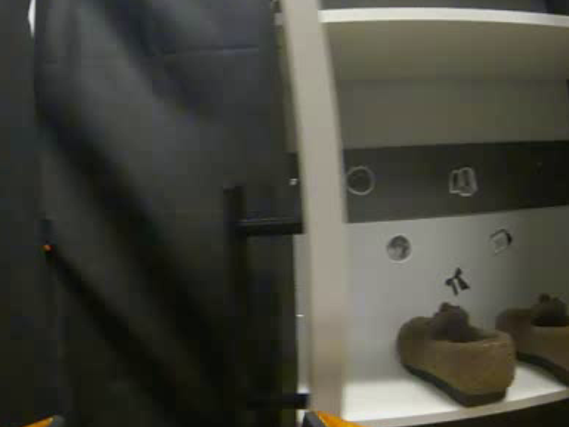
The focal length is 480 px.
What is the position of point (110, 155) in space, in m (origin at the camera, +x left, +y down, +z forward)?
(0.364, -0.140, 0.940)

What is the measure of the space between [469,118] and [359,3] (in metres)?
0.256

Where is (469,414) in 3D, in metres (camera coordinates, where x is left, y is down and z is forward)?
(-0.210, 0.241, 0.444)

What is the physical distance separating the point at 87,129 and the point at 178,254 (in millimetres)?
365

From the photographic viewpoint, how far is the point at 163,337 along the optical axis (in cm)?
96.9

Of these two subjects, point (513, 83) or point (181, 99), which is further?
point (181, 99)

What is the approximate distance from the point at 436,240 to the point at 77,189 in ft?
2.361

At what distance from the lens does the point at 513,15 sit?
1.264 feet

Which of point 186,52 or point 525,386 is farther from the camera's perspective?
point 186,52

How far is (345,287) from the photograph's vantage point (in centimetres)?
18.1

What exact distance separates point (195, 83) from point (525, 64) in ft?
2.164

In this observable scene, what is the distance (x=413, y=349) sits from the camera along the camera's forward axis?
54.7 centimetres

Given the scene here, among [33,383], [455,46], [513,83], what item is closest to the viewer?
[455,46]

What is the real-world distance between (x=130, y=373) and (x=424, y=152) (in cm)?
80.3

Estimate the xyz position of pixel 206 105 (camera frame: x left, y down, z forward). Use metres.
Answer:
(0.158, -0.257, 0.953)

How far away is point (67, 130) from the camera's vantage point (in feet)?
3.041

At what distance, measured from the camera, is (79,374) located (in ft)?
3.137

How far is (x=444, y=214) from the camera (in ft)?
2.252

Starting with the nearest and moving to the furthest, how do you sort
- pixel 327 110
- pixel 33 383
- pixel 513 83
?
pixel 327 110, pixel 513 83, pixel 33 383

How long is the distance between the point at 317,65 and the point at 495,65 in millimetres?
480

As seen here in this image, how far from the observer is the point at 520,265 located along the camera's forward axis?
2.262ft

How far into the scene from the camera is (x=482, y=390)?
1.403 ft

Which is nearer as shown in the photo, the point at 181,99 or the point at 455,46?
the point at 455,46
